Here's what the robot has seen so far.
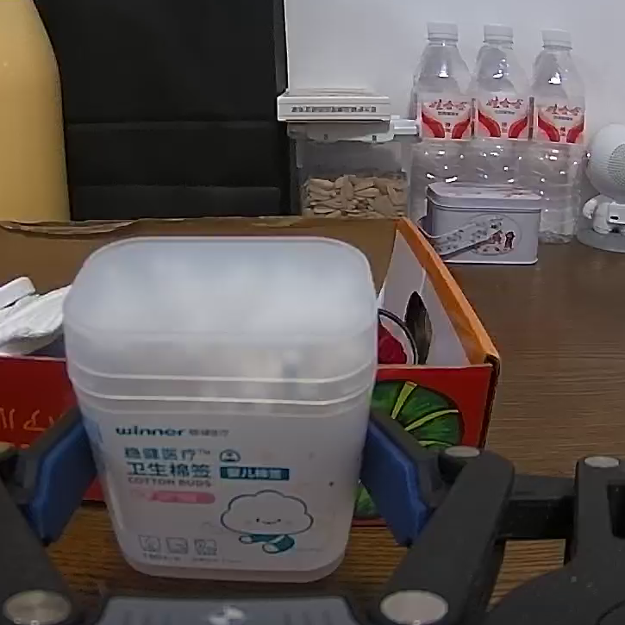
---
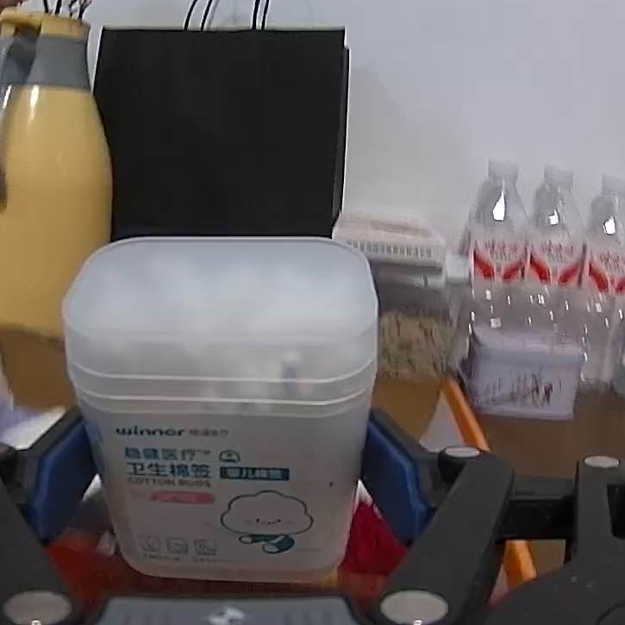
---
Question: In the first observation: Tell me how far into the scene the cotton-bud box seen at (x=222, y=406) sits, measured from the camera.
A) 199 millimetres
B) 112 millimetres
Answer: B)

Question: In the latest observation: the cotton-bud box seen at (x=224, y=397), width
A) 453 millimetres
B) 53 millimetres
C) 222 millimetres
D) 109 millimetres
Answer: B)

